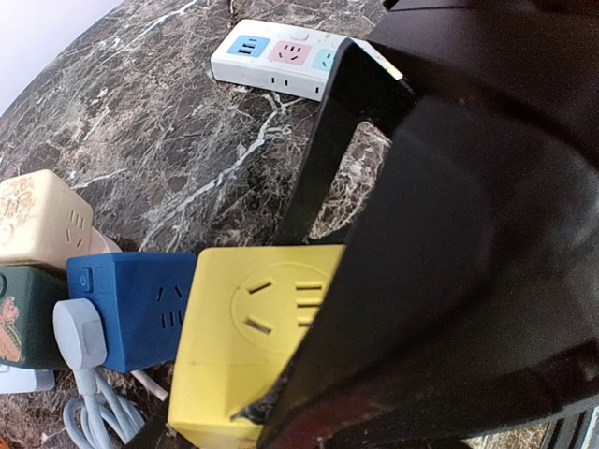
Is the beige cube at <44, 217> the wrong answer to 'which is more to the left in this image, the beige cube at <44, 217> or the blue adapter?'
No.
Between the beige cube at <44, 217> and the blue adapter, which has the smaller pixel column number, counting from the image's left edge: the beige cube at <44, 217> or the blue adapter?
The beige cube.
